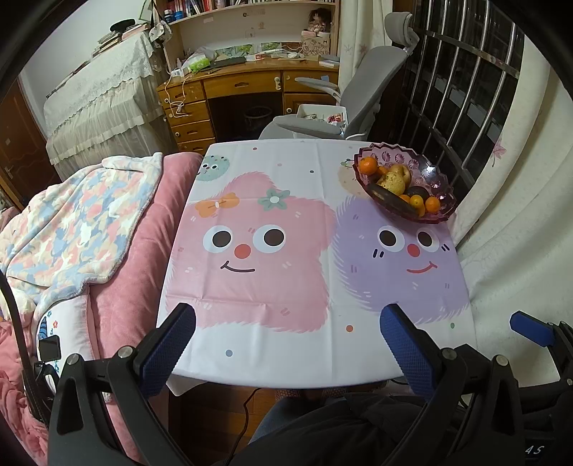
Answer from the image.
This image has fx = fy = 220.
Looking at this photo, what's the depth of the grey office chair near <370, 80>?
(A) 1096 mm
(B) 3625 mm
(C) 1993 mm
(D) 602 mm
(D) 602 mm
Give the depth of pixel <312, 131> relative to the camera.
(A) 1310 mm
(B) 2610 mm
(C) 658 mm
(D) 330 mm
(C) 658 mm
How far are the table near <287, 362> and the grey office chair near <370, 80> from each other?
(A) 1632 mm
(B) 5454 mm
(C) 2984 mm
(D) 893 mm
(D) 893 mm
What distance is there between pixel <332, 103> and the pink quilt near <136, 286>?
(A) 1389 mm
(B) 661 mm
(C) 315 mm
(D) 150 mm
(A) 1389 mm
